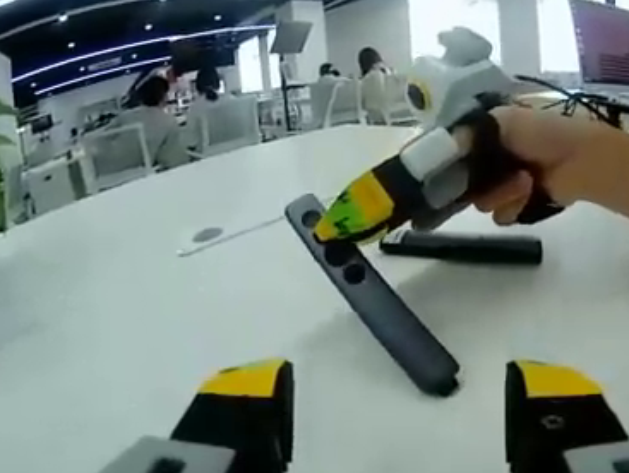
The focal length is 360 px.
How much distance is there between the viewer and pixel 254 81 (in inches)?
237.95

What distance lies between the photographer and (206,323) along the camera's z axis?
28.0cm

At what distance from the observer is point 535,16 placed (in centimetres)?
334.6

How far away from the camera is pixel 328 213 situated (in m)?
0.215

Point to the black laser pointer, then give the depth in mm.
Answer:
(463, 247), 296 mm

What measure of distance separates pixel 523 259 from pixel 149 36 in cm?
729.0

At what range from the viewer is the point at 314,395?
19.7 cm

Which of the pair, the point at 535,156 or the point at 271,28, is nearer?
the point at 535,156

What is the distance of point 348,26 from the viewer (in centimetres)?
580.5

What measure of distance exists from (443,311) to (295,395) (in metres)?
0.119

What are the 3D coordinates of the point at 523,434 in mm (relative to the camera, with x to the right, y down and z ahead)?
(48, 51, 69)

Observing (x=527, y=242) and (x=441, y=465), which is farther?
(x=527, y=242)

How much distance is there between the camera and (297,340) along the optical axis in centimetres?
24.5

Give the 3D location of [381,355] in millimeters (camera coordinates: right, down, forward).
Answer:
(40, 75, 217)

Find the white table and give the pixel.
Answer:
(77, 355)

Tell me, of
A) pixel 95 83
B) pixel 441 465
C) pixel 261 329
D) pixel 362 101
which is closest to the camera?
pixel 441 465

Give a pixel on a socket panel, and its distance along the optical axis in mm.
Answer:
[393,314], 196 mm

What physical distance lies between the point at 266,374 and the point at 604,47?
95.0 centimetres

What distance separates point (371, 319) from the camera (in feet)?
0.656

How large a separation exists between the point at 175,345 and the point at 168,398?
0.055 m
